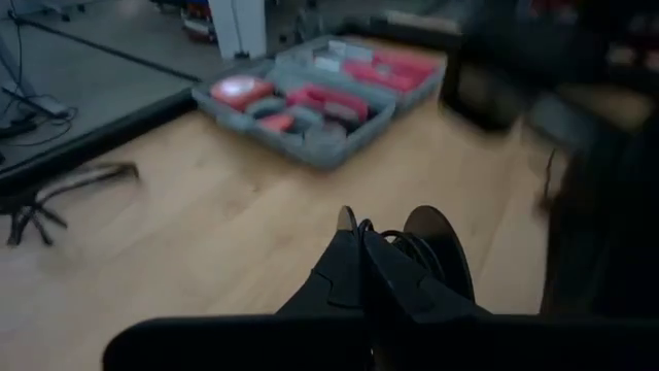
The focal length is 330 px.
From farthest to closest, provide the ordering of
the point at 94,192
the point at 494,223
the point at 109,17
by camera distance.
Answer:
the point at 109,17 > the point at 94,192 > the point at 494,223

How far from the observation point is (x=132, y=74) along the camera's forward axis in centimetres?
234.8

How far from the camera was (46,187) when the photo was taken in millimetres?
277

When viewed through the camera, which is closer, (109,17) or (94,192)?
(94,192)

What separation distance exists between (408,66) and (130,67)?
2.670 meters

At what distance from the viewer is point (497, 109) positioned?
0.125 m

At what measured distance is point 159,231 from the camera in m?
0.248

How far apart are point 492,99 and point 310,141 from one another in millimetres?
200

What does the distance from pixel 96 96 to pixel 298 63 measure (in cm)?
223.7

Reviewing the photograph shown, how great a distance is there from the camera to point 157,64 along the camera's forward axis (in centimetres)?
249.6

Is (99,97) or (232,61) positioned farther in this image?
(232,61)

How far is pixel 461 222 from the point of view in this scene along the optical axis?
25.8 centimetres

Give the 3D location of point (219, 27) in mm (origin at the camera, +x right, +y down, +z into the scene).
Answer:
(-820, -1180, 2430)

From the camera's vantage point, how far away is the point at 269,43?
2.684 meters

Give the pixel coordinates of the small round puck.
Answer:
[438,253]

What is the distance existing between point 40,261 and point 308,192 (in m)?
0.194

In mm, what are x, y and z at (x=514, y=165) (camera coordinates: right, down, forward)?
(173, -22, 314)

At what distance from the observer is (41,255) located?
9.06 inches
